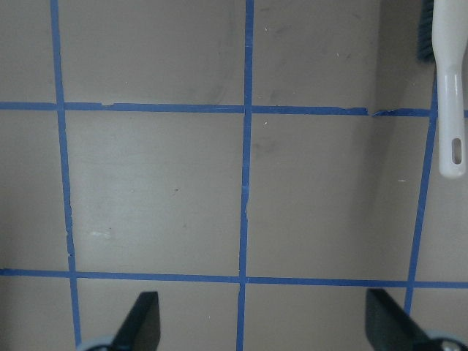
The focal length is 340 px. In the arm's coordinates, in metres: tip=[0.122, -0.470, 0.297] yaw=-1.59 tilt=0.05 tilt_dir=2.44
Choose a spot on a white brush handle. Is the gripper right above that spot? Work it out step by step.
White brush handle: at (450, 12)
Going straight down, the gripper lands at: (252, 188)
Gap right in the picture ≈ 0.214 m
Gap up in the picture ≈ 0.199 m
Picture right, in the arm's axes = (cos(yaw), sin(yaw)) = (cos(-1.59), sin(-1.59)) = (-0.019, -1.000)
Picture up, in the arm's axes = (-sin(yaw), cos(yaw)) = (1.000, -0.019)
Move = gap right × picture right + gap up × picture up = 0.214 × (-0.019, -1.000) + 0.199 × (1.000, -0.019) = (0.195, -0.218) m
Goal = tip + move = (0.122, -0.470) + (0.195, -0.218) = (0.317, -0.688) m
Length of the move = √(0.195² + (-0.218)²) = 0.292 m
Lined up (within 0.02 m)? 0.292 ≥ 0.02, so no
